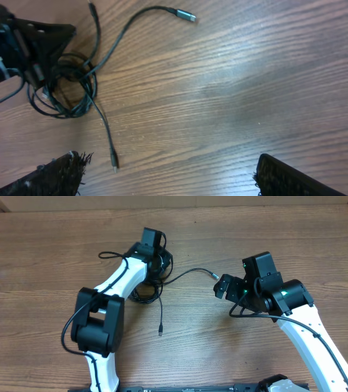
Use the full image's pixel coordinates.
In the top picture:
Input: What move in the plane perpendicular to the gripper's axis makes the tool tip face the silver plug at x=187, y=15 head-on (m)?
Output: Before approaching the silver plug at x=187, y=15, the arm must first move 0.02 m to the right and 0.07 m up.
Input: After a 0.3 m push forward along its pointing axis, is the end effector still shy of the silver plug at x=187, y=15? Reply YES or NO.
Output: NO
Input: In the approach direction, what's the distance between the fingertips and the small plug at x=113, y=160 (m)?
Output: In the gripper's forward direction, the gap from the tips to the small plug at x=113, y=160 measures 0.20 m.
